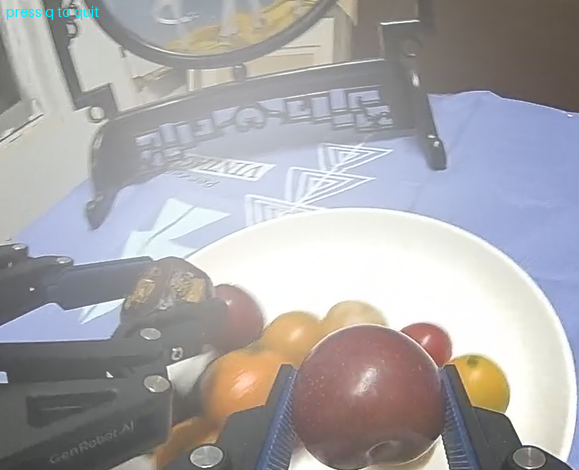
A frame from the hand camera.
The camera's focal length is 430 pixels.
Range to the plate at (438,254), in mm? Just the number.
262
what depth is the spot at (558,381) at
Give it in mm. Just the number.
162
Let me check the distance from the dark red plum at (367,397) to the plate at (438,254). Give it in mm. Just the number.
192
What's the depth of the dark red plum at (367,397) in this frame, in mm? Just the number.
88
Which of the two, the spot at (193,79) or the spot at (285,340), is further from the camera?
spot at (193,79)
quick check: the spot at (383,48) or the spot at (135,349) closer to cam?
spot at (135,349)
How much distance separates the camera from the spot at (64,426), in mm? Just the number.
81
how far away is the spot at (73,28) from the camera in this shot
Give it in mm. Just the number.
398
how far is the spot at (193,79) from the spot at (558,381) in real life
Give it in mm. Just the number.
1495
